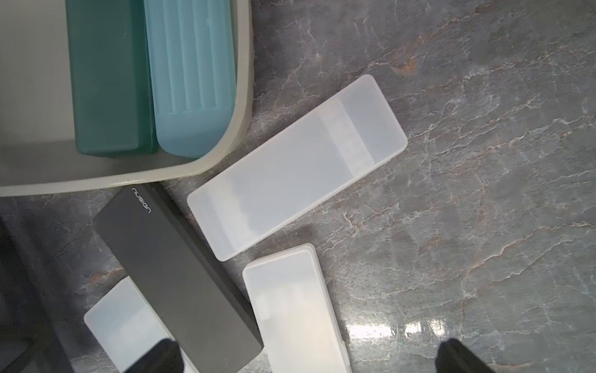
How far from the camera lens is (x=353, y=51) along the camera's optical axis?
0.843ft

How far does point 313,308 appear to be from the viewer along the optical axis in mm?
239

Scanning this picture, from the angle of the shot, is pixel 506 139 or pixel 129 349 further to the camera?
pixel 129 349

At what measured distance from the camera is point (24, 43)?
0.308 metres

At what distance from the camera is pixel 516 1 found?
0.236m

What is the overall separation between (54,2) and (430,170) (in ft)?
1.343

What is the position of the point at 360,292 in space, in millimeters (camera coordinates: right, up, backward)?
(60, -95, -257)

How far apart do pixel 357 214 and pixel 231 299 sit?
139 mm

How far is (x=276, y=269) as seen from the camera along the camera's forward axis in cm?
24.4

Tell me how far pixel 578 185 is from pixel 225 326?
12.89 inches

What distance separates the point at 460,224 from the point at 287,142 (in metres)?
0.168

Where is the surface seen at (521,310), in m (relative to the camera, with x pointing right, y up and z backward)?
(0.198, -0.103, -0.235)

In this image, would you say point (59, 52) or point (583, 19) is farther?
point (59, 52)

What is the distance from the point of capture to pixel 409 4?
249 millimetres

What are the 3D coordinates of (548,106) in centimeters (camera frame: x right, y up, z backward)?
(21.2, 6.2, -23.2)

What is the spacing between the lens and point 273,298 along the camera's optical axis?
0.244 meters

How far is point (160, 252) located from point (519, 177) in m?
0.327

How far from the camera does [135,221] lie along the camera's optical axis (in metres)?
0.264

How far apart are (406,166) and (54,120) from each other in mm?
363

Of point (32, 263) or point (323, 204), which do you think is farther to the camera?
point (32, 263)

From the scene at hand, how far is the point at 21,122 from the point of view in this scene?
31.0cm
